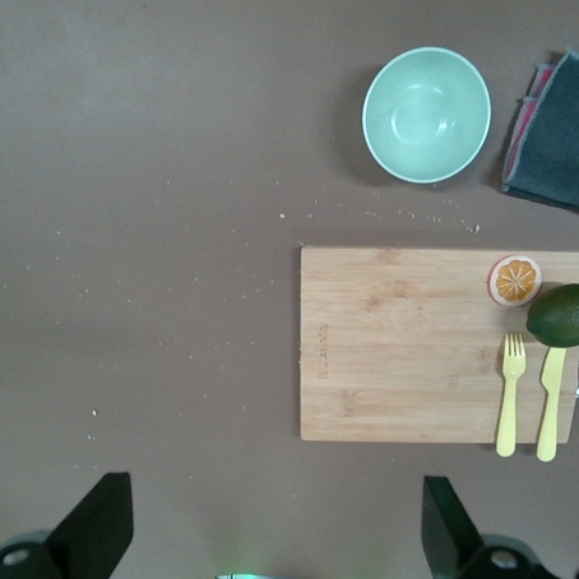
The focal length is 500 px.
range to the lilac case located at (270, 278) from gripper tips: can't see any lilac case
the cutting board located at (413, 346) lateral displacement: 12.9 centimetres right
